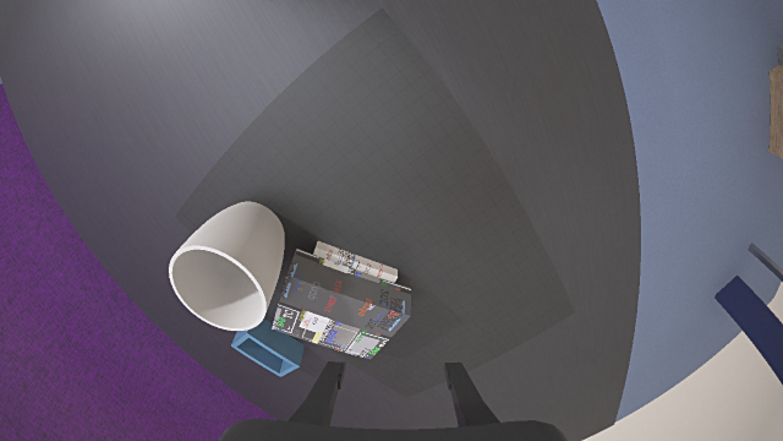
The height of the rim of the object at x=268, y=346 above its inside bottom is 2.9 centimeters.
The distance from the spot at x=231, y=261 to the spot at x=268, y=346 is 11.5 centimeters.
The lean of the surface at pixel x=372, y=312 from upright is 81 deg.
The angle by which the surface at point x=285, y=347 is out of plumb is 0 deg.
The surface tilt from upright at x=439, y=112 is 90 deg.
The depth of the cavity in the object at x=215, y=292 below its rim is 8.5 centimeters.
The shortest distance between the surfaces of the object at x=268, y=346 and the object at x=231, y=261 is 7.8 centimeters.
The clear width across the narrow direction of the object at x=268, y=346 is 3.2 centimeters.
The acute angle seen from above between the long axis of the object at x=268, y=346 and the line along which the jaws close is 48 deg.
